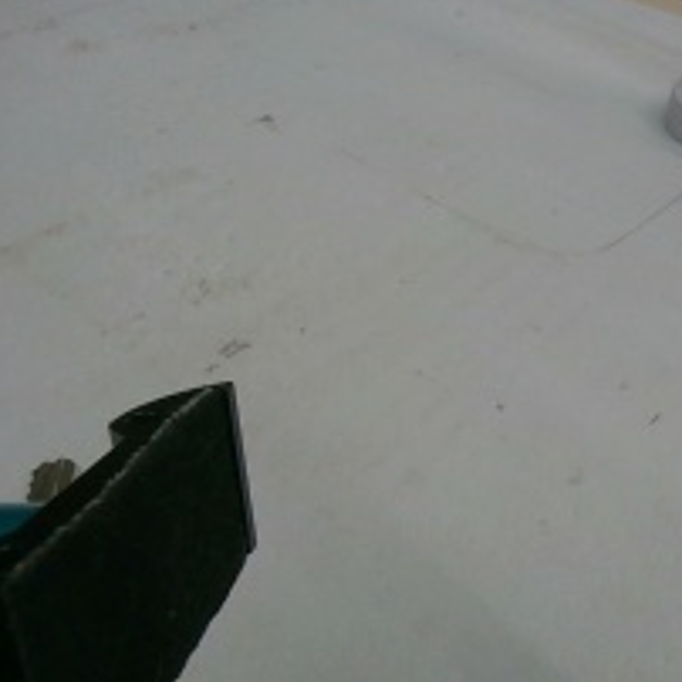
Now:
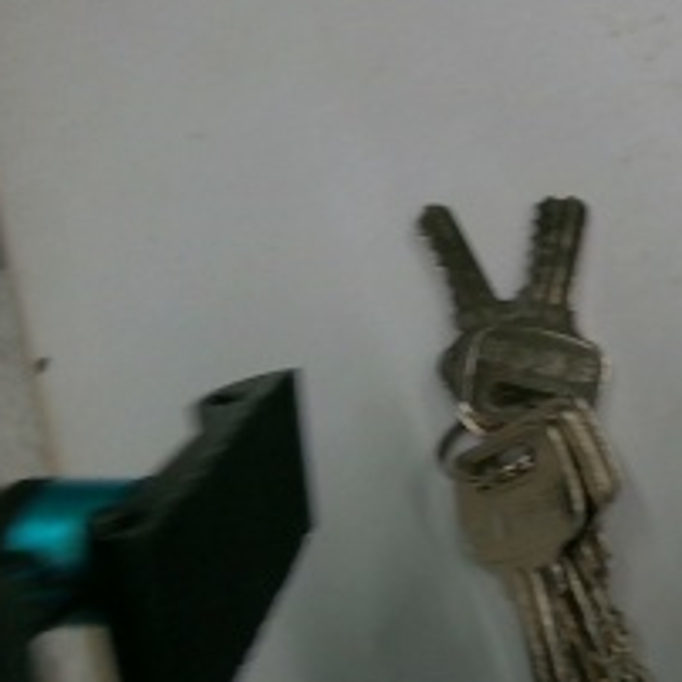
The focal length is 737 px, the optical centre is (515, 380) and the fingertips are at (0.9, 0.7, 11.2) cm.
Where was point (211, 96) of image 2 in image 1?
out of view
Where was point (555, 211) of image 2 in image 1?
[46, 473]
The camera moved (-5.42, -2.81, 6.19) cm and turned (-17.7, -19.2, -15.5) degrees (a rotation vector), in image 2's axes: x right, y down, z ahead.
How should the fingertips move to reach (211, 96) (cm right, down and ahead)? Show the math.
In image 1: out of view, so can't triangulate
Depth ≈ 17.2 cm
Right of the camera = (x - centre x) · depth / focal length = (211 - 515) · 17.2 / 737 = -7.1 cm
Down from the camera = (y - centre y) · depth / focal length = (96 - 380) · 17.2 / 737 = -6.6 cm
From the fingertips = (right, down, depth) - fingertips = (-7.1, -6.6, 17.2) - (0.9, 0.7, 11.2) = (-8.0, -7.3, 6.0) cm
Would the fingertips close on that exact spot? no
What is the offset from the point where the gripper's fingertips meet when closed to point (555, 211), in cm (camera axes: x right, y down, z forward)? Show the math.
In image 1: (46, 473)
Lens distortion: small
Without the rotation = (46, 473) rotated by (17.7, 19.2, 15.5) degrees = (354, 162)
Disparity in x = 354 - 555 = -201 px
Pixels from centre = 354 - 515 = -161 px
Depth = (focal length · move right - pixels from centre · move ahead) / disparity = (737 · (-5.42) - (-161) · 6.19) / (-201) = (-3994.54 - (-996.59)) / (-201) = -2997.95 / (-201) = 14.9 cm
Right of the camera = (x - centre x) · depth / focal length = (555 - 515) · 14.9 / 737 = 0.8 cm
Down from the camera = (y - centre y) · depth / focal length = (211 - 380) · 14.9 / 737 = -3.4 cm
From the fingertips = (right, down, depth) - fingertips = (0.8, -3.4, 14.9) - (0.9, 0.7, 11.2) = (-0.1, -4.1, 3.7) cm
Would the fingertips close on that exact spot? no
